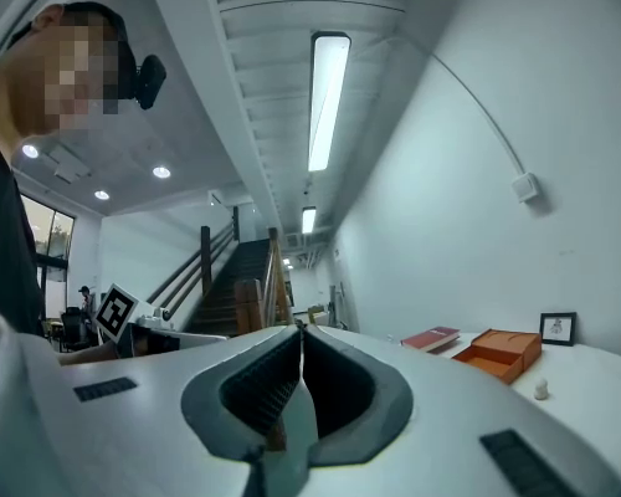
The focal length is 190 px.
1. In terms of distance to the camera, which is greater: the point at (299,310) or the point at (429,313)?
The point at (299,310)
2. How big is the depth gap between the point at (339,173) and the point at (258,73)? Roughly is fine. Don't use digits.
One hundred forty-nine centimetres
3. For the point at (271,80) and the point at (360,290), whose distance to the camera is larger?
The point at (360,290)
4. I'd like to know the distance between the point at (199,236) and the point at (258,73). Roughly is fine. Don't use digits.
Three hundred five centimetres
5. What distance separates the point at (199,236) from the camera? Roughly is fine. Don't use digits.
Three hundred twenty-five centimetres
